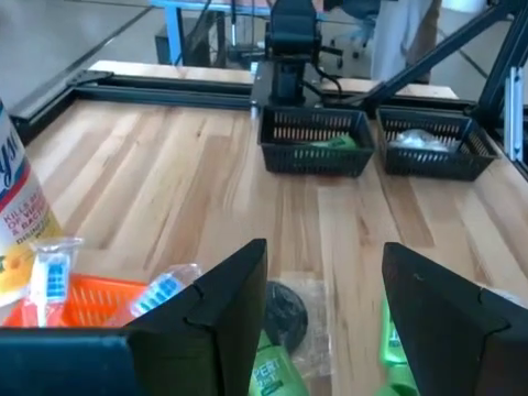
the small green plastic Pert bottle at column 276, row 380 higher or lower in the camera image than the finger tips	lower
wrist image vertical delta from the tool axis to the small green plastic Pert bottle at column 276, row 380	154 mm down
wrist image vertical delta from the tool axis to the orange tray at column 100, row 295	110 mm down
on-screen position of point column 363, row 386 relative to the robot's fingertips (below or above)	below
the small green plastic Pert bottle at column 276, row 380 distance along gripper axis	100 mm
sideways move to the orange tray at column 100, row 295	164 mm to the left
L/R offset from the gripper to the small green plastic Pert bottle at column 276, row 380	24 mm to the left
